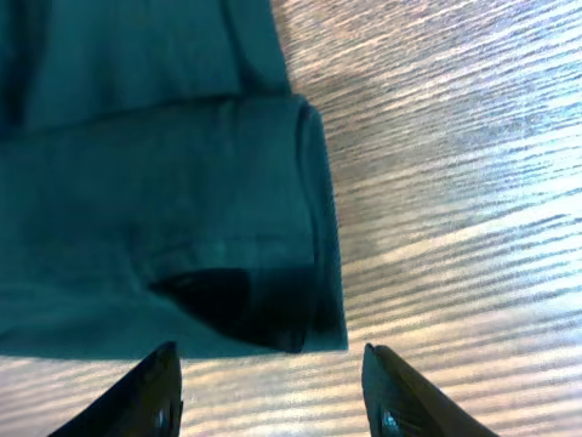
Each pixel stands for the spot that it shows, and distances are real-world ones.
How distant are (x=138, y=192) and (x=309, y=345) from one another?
0.070m

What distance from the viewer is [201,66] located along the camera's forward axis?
0.341 ft

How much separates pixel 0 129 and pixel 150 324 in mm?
78

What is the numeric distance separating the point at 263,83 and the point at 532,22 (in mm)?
65

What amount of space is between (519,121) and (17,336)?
7.39 inches

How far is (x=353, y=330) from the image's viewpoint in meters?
0.136

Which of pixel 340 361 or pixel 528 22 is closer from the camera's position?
pixel 528 22

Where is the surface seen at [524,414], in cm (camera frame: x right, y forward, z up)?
(8.2, 14.0, -6.9)

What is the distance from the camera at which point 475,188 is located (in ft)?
0.360

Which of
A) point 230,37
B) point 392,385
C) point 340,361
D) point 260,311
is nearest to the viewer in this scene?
point 392,385

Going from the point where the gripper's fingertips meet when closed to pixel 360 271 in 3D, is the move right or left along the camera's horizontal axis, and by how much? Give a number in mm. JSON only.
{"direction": "right", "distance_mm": 25}

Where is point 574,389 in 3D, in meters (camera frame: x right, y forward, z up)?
(0.094, 0.133, -0.057)

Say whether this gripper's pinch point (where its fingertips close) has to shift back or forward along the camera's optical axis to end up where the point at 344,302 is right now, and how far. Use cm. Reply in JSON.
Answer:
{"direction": "forward", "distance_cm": 3.7}

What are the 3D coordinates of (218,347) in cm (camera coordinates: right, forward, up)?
(-2.5, 13.4, -4.4)

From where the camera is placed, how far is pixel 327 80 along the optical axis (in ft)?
0.341

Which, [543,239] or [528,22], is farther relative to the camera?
[543,239]

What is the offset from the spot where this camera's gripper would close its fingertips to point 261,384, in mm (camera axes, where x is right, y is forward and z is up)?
(-9, 58, -30)

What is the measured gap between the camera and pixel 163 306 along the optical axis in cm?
12.5

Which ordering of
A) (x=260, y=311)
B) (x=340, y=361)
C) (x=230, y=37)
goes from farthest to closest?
(x=340, y=361) > (x=260, y=311) > (x=230, y=37)

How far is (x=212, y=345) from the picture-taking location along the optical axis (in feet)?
0.439

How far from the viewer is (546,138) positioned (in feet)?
0.334

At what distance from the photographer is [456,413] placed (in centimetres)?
6.2

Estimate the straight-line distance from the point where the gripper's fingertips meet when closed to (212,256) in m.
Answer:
0.037

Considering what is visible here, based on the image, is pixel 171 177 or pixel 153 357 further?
pixel 171 177

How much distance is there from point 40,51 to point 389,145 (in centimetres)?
10.2

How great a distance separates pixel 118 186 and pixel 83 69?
34 mm

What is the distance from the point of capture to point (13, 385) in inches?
7.02
